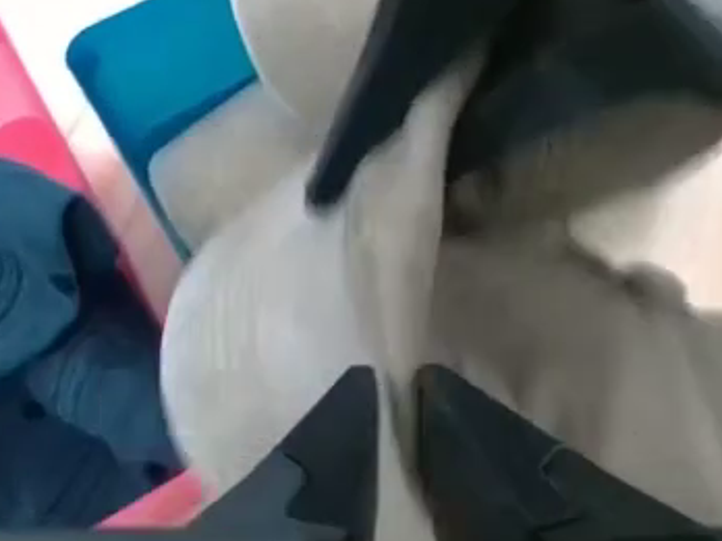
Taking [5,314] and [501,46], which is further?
[5,314]

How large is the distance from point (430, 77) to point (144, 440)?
0.595 ft

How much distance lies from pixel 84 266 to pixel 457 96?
18.0 cm

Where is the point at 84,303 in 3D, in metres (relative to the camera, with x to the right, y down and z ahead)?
(-0.110, 0.013, 0.263)

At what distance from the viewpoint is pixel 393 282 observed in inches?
4.77

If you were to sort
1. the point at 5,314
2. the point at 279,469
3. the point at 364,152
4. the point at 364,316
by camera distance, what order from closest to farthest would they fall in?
the point at 279,469 < the point at 364,316 < the point at 364,152 < the point at 5,314

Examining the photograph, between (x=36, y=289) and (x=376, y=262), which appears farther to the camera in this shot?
(x=36, y=289)

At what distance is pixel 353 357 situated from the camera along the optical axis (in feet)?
0.383

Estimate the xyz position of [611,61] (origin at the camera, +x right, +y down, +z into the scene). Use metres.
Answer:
(0.048, -0.040, 0.131)

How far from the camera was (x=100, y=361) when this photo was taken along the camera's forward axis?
0.842 feet

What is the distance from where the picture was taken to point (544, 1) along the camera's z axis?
0.131 metres

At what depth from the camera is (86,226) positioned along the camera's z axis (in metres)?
0.253

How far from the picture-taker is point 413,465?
0.329 ft

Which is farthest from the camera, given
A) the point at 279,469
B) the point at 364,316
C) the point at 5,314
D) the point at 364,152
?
the point at 5,314

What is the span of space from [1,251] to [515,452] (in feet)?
0.763

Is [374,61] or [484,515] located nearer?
[484,515]

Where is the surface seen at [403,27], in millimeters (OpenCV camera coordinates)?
(8, -46, 129)

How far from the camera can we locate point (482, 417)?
8.4 cm

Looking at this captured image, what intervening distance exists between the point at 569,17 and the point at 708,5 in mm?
23

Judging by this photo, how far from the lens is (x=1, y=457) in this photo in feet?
0.818

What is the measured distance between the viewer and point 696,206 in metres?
0.325

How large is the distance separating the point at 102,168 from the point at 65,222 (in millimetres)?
101

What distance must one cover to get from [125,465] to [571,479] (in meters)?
0.221
